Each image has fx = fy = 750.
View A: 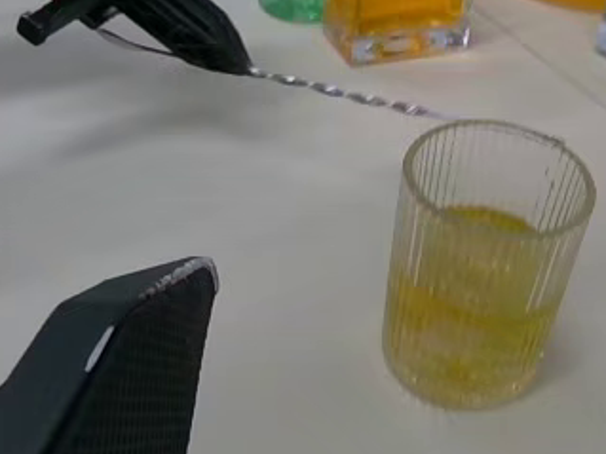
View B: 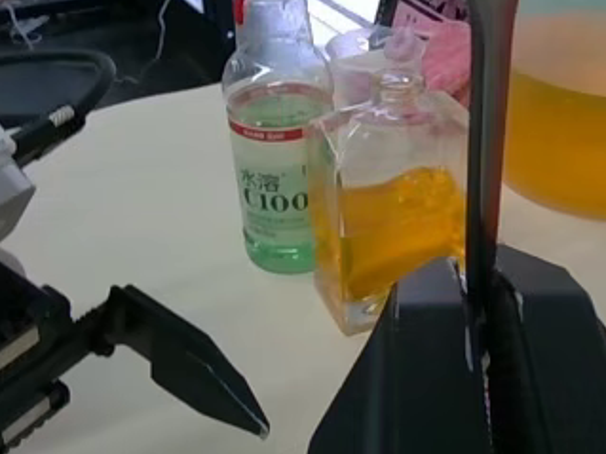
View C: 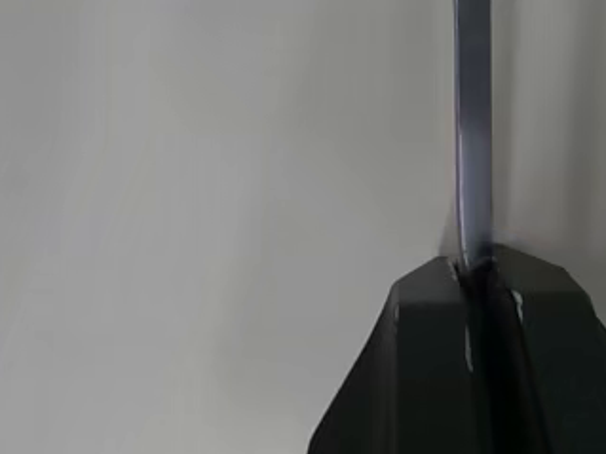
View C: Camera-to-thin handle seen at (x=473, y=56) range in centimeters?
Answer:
9.3 cm
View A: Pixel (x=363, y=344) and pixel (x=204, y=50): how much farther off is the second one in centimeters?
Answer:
9.0 cm
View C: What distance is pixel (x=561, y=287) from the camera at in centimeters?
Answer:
7.9 cm
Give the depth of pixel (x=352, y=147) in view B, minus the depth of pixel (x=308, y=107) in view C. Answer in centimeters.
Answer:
28.0 cm
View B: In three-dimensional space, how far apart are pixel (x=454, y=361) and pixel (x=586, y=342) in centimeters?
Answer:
1.3 cm
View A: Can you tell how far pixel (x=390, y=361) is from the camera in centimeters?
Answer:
30.3 cm
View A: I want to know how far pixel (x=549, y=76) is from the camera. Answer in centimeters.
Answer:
49.1 cm
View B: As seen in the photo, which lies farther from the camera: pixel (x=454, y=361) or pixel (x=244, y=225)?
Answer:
pixel (x=244, y=225)
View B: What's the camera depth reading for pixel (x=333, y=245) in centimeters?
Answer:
40.6 cm
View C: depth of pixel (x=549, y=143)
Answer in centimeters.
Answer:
9.4 cm
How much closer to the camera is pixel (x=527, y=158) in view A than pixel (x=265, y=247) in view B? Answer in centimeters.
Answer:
19.4 cm
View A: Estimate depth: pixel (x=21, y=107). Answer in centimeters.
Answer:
42.4 cm
